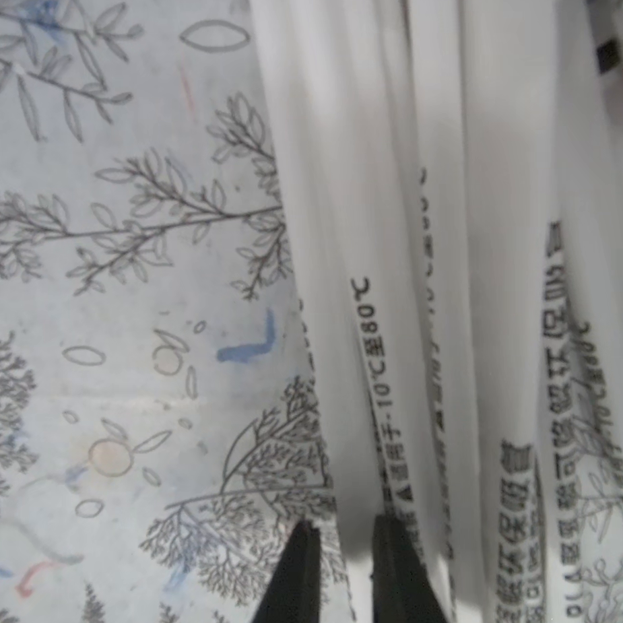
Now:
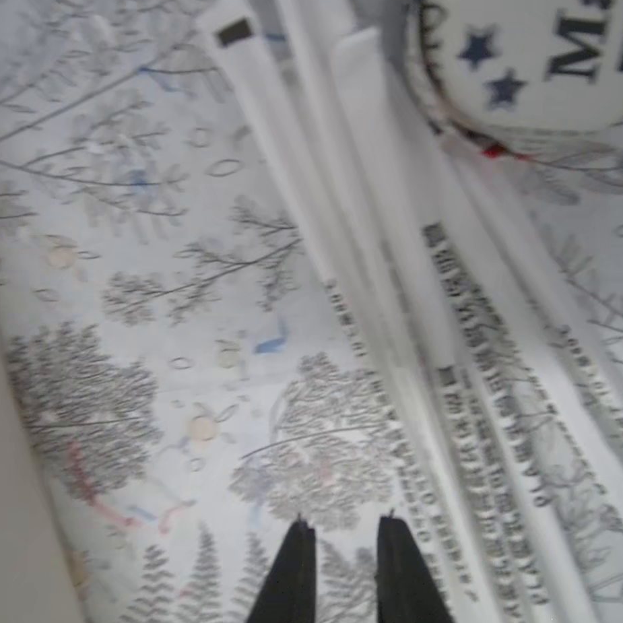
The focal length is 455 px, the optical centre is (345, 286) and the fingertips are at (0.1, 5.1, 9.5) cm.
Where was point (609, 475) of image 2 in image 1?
out of view
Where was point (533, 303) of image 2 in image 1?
out of view
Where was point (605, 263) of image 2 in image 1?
out of view
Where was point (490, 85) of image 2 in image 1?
out of view
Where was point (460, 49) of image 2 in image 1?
out of view
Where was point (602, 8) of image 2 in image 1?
out of view
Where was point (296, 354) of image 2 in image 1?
[284, 372]
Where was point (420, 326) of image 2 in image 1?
[493, 373]
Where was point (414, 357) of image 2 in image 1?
[471, 415]
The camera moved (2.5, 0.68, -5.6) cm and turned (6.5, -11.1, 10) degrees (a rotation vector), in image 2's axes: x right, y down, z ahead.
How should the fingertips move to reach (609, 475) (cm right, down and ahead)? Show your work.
Match in image 1: out of view, so can't triangulate
Estimated depth ≈ 13.9 cm
Right of the camera ≈ 8.1 cm
Down from the camera ≈ 5.4 cm
From the fingertips = (right, down, depth) − fingertips = (8.1, 5.4, 13.9) − (0.1, 5.1, 9.5) = (8.0, 0.3, 4.4) cm
Would closing now pinch that exact spot? no
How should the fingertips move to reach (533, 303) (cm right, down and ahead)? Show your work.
Match in image 1: out of view, so can't triangulate
Estimated depth ≈ 13.6 cm
Right of the camera = (x − centre x) × depth / focal length = (533 − 345) × 13.6 / 455 = 5.6 cm
Down from the camera = (y − centre y) × depth / focal length = (303 − 286) × 13.6 / 455 = 0.5 cm
From the fingertips = (right, down, depth) − fingertips = (5.6, 0.5, 13.6) − (0.1, 5.1, 9.5) = (5.5, -4.6, 4.1) cm
Would closing now pinch that exact spot? no
